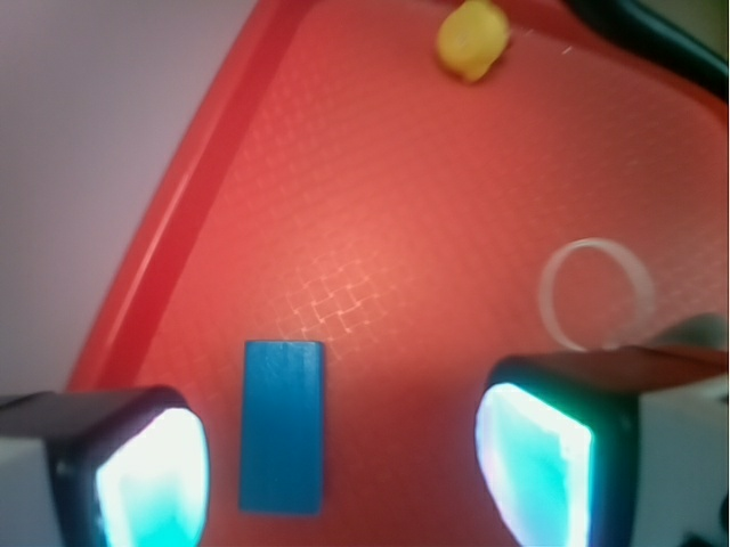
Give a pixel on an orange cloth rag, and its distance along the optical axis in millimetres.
This photo doesn't show any orange cloth rag.
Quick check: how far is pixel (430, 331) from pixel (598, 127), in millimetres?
I get 126 mm.
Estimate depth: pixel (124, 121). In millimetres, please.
It's 160 mm away.
